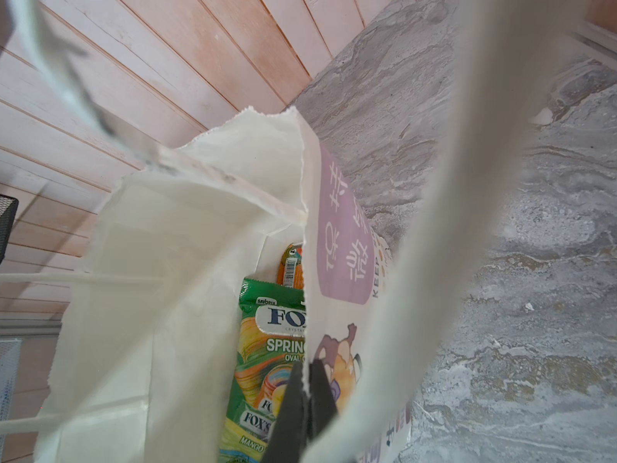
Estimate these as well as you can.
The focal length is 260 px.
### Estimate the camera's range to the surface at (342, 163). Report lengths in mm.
It's about 412 millimetres away.

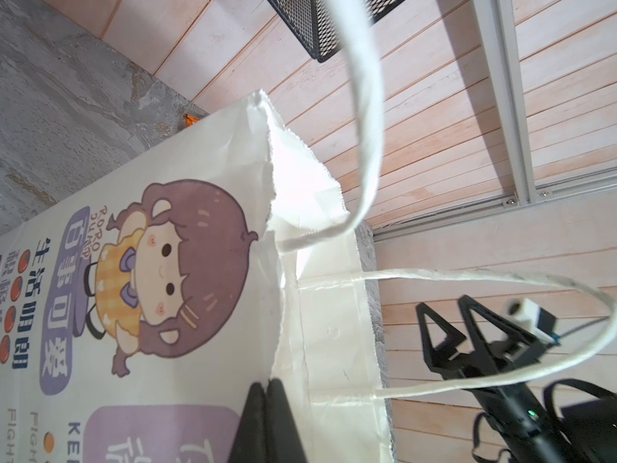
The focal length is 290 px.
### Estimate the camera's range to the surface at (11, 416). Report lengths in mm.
It's about 151 millimetres away.

